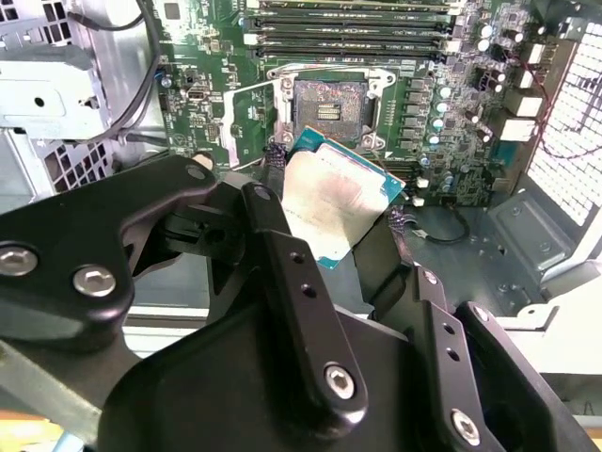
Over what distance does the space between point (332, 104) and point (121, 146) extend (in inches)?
8.02

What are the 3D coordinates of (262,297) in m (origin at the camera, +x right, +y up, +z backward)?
(-0.008, -0.016, -0.082)

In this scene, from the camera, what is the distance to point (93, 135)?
0.803 ft

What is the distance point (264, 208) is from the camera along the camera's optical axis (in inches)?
4.02

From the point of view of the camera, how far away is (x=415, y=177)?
342mm

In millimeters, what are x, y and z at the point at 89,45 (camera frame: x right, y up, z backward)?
(-171, 146, -301)

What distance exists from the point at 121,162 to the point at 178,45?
13.7 centimetres

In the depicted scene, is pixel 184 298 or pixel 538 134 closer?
pixel 184 298

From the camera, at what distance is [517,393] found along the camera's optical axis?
0.088 metres

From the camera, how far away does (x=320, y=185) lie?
142mm

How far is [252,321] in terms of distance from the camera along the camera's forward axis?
0.074 m

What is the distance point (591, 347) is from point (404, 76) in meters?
0.238

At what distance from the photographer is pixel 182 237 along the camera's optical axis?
0.339 ft

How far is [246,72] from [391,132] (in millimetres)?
132

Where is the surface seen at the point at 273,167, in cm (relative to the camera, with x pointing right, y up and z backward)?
(-0.9, 2.0, -13.2)

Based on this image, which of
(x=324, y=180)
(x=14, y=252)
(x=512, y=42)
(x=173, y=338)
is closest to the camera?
(x=14, y=252)

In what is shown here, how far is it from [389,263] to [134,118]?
0.963 feet

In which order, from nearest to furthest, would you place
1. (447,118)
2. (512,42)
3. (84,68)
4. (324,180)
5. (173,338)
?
(324,180)
(84,68)
(173,338)
(512,42)
(447,118)

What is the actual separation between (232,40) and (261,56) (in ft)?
0.083

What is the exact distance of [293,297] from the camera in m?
0.075

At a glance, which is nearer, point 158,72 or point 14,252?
point 14,252

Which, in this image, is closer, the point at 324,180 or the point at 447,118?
the point at 324,180

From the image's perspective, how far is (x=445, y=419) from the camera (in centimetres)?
6.7
